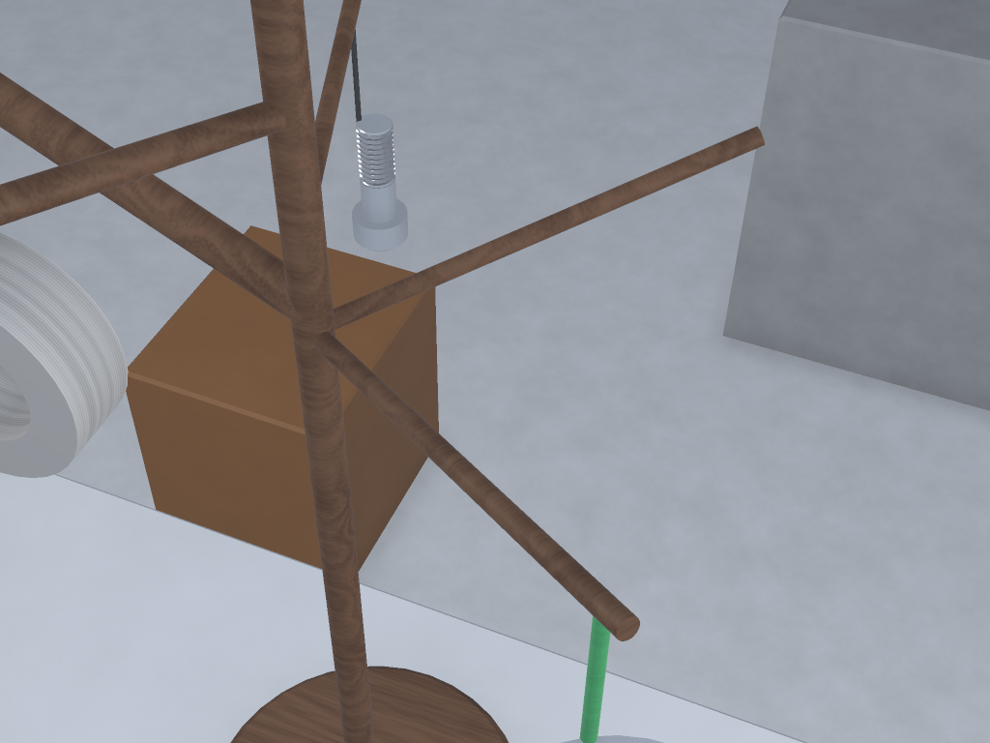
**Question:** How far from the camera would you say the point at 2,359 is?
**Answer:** Approximately 0.270 m

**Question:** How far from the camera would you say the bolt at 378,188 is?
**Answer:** Approximately 0.445 m

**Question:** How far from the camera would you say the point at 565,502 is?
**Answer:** Approximately 1.818 m

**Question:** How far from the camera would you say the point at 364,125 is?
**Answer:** Approximately 0.434 m

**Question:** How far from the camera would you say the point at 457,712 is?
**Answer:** Approximately 0.585 m

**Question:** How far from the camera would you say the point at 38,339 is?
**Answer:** Approximately 0.267 m

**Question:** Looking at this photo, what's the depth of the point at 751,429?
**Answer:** Approximately 1.916 m

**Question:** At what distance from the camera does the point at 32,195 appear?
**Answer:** Approximately 0.271 m

